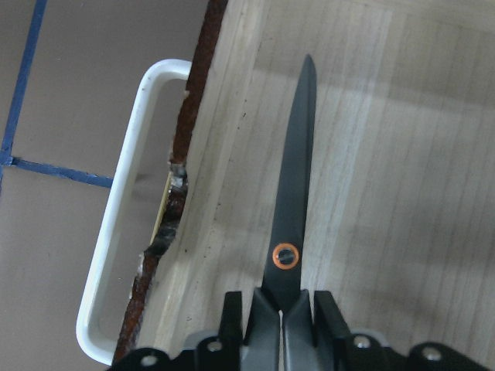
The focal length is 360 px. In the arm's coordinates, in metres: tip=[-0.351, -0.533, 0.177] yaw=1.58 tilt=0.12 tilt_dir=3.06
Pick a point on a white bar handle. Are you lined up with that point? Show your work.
White bar handle: pixel (97, 345)
Where the gripper would land: (277, 314)
Gap right in the image: about -0.094 m
Gap up in the image: about -0.026 m
Image right, in the arm's axes = (cos(yaw), sin(yaw)) = (cos(1.58), sin(1.58)) = (-0.009, 1.000)
Image up, in the arm's axes = (-sin(yaw), cos(yaw)) = (-1.000, -0.009)
Move = gap right * image right + gap up * image up = -0.094 * (-0.009, 1.000) + (-0.026) * (-1.000, -0.009) = (0.027, -0.094) m
New position = tip + move = (-0.351, -0.533) + (0.027, -0.094) = (-0.324, -0.627) m
Length of the move = sqrt(0.027^2 + (-0.094)^2) = 0.098 m
Lined up (within 0.02 m)? 0.098 >= 0.02, so no
